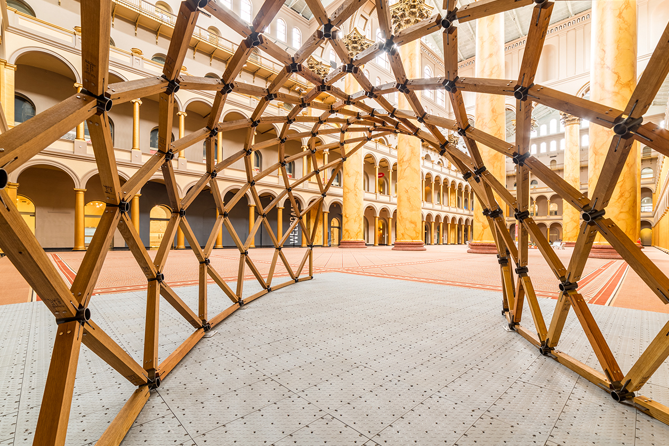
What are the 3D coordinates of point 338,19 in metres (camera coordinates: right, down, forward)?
(0.04, -1.39, 2.18)

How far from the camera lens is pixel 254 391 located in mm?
1666

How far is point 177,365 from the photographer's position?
201 centimetres

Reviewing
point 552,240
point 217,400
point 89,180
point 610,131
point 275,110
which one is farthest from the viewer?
point 552,240

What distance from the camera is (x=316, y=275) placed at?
613 cm

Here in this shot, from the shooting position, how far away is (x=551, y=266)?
1.98 metres

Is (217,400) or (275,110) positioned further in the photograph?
(275,110)

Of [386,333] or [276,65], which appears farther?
[276,65]

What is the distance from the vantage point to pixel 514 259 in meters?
2.62

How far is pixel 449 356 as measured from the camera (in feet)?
6.68

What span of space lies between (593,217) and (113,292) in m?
5.30

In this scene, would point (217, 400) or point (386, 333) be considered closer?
point (217, 400)

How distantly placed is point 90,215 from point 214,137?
17.4m

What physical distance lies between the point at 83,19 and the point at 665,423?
9.93 feet

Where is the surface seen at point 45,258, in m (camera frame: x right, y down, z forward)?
(-1.00, 0.13, 1.12)

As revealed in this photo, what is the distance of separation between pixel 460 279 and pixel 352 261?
4074 millimetres

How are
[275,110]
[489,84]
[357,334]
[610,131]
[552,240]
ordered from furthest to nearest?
[552,240]
[275,110]
[610,131]
[357,334]
[489,84]

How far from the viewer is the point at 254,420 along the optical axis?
4.64 ft

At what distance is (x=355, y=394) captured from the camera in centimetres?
160

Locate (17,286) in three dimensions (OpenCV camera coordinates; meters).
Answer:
(-4.73, 0.98, 4.83)

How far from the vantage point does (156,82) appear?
6.16ft

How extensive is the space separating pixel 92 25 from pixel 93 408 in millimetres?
1734

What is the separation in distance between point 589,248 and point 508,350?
0.92 m
